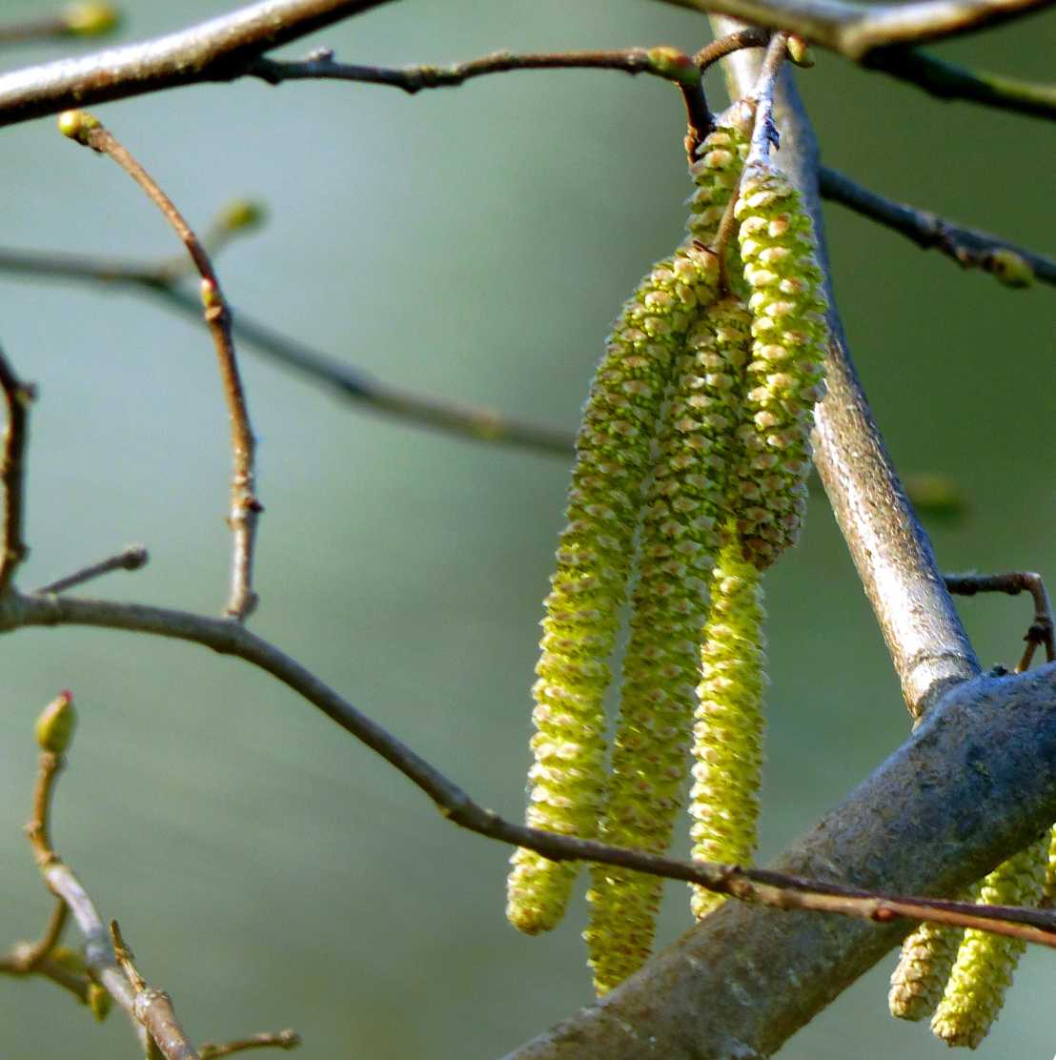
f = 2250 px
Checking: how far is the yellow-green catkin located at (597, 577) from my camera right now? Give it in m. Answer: I'd estimate 0.190 m.
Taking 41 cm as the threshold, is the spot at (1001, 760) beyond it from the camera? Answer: no
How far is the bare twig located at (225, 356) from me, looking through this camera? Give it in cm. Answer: Its depth is about 20.0 cm.
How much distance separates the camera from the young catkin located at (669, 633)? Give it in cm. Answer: The depth is 18.8 cm.
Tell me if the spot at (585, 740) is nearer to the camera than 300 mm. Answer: yes
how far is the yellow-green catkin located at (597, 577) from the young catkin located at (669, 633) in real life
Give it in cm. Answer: I get 0.8 cm.
